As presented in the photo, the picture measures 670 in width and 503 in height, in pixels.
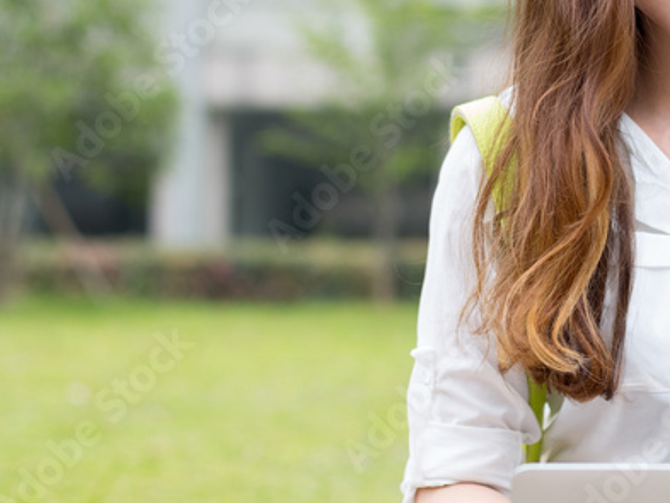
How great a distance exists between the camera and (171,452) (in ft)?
22.0

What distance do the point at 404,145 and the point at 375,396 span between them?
662 cm

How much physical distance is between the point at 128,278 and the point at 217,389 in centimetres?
687

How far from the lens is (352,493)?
5.66 m

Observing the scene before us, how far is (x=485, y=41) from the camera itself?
14.8 meters

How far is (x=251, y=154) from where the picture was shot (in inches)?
778

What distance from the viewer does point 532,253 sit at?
1.70 metres

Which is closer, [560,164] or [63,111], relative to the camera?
[560,164]

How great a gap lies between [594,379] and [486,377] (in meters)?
0.14

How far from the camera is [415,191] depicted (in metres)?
19.5

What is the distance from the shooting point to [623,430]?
5.74 feet

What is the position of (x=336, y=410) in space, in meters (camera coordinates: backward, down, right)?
(-7.96, 0.85, 0.02)

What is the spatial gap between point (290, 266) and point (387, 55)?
2645mm

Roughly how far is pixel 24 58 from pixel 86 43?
0.55 metres

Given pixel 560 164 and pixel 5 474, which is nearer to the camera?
pixel 560 164

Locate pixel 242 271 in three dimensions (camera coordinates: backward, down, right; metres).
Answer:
(-15.59, 0.21, -0.95)

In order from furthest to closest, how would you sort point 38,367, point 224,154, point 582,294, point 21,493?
point 224,154 → point 38,367 → point 21,493 → point 582,294

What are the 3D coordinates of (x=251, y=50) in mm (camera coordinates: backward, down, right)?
(-17842, -2448, -1009)

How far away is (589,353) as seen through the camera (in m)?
1.65

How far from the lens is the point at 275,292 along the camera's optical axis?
15.6 m

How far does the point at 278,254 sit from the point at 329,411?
7.72 m

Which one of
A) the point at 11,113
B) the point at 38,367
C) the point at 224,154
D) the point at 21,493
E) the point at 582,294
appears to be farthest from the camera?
the point at 224,154

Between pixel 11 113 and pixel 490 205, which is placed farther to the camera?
pixel 11 113
